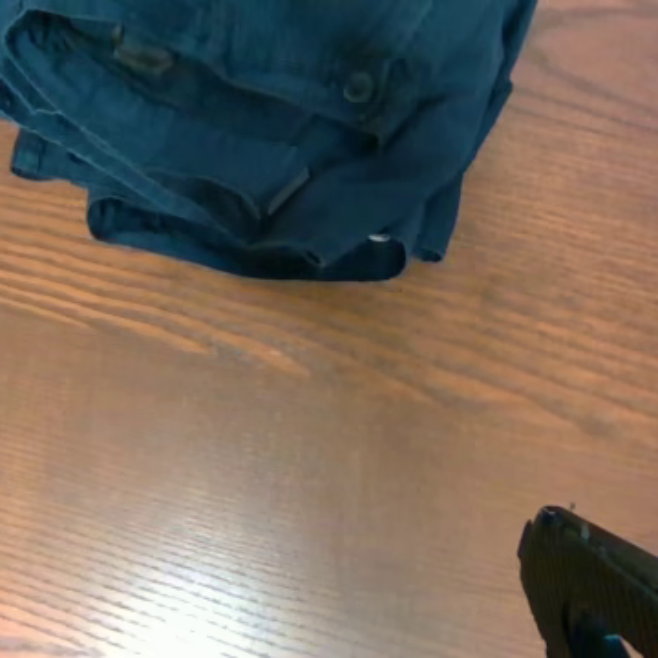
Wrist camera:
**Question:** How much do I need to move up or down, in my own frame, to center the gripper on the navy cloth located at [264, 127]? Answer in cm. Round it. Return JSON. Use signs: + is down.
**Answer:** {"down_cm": -3}

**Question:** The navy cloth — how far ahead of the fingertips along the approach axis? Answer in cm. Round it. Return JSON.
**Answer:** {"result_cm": 26}

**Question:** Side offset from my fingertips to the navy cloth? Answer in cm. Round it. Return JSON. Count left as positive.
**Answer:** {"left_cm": -1}

